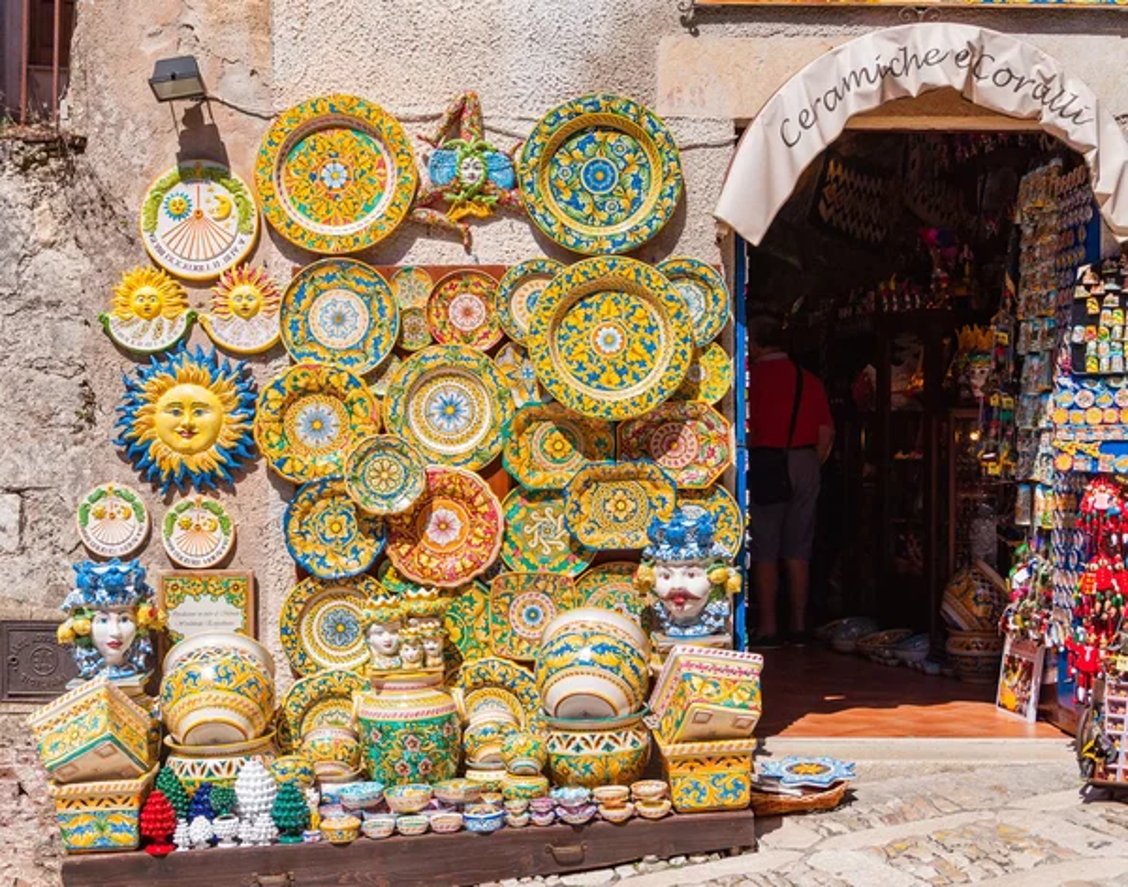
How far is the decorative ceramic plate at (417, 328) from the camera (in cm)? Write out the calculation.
Edge pixels: (416, 307), (416, 351)
Physical size ≈ 17.9 cm
Size in pixels = 351 − 307 = 44 px
Focal length ≈ 1310 px
Distance from the camera = focal length × physical size ÷ size in pixels = 1310 × 17.9 ÷ 44 = 532.9 cm
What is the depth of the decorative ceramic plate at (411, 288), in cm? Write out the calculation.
Edge pixels: (389, 282), (433, 282)
Physical size ≈ 17.9 cm
Size in pixels = 433 − 389 = 44 px
Distance from the camera = focal length × physical size ÷ size in pixels = 1310 × 17.9 ÷ 44 = 532.9 cm
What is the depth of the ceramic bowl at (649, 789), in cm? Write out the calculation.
Edge pixels: (630, 789), (668, 789)
Physical size ≈ 12.7 cm
Size in pixels = 668 − 630 = 38 px
Distance from the camera = focal length × physical size ÷ size in pixels = 1310 × 12.7 ÷ 38 = 437.8 cm
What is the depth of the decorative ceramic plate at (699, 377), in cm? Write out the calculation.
Edge pixels: (717, 342), (687, 400)
Physical size ≈ 26.2 cm
Size in pixels = √((717 − 687)² + (400 − 342)²) = 65 px
Distance from the camera = focal length × physical size ÷ size in pixels = 1310 × 26.2 ÷ 65 = 528.0 cm
